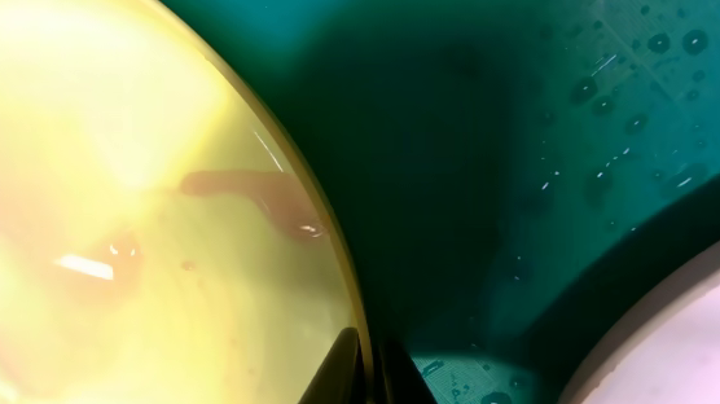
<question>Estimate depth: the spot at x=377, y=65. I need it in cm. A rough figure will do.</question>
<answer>About 9 cm.</answer>
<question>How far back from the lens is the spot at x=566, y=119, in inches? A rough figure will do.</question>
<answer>Looks like 3 in.</answer>
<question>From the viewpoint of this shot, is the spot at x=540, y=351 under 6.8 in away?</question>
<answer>yes</answer>
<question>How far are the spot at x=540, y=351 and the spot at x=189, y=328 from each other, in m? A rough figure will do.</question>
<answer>I'd say 0.09 m.</answer>
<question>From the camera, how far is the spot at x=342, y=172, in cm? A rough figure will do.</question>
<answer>Its depth is about 9 cm.</answer>
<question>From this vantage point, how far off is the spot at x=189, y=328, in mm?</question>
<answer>I'd estimate 111 mm.</answer>
